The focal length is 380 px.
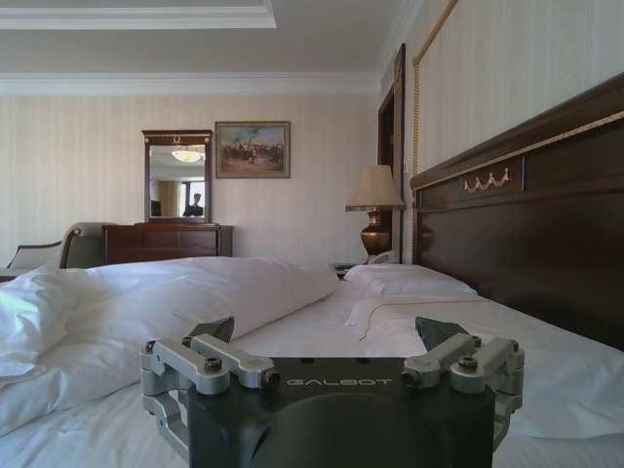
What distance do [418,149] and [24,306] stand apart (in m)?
2.175

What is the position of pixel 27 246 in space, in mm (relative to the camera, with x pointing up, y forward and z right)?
(-100, 3974, -2930)

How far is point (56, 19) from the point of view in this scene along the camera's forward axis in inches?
117.92

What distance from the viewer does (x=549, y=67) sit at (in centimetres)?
101.1

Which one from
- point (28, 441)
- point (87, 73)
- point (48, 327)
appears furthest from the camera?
point (87, 73)

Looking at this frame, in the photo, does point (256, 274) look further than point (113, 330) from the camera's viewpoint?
Yes

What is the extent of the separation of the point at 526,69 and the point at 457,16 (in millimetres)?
786

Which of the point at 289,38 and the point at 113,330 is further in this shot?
the point at 289,38

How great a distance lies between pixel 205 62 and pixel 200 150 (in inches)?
33.17

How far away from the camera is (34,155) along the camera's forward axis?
13.191 ft

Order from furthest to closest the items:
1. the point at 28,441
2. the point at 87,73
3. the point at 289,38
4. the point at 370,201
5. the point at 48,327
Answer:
the point at 87,73
the point at 289,38
the point at 370,201
the point at 48,327
the point at 28,441

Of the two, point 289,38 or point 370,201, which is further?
point 289,38

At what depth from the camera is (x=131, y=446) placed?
556 millimetres

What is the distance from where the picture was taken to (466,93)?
1588mm

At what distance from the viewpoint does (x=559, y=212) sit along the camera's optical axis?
91.1 cm

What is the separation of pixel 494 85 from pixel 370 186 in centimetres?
130.8

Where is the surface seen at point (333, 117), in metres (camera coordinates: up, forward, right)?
(1.226, 3.926, 0.274)

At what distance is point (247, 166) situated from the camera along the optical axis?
3.963 m

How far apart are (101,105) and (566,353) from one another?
4.532m

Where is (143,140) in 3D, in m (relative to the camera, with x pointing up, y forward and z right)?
(1.006, 3.992, -1.713)

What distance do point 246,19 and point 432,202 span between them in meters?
2.165

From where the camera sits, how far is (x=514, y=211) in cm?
111.9

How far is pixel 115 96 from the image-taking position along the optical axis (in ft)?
13.063
